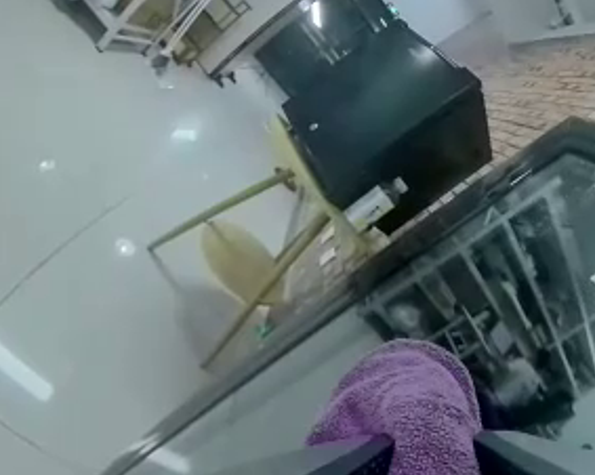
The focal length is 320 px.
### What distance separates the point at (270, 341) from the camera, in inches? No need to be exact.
12

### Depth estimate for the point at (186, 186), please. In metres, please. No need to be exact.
1.82

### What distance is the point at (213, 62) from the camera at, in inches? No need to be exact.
129

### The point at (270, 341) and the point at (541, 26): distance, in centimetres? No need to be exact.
317

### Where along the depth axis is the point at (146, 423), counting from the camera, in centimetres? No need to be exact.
84

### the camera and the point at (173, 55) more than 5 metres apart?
No

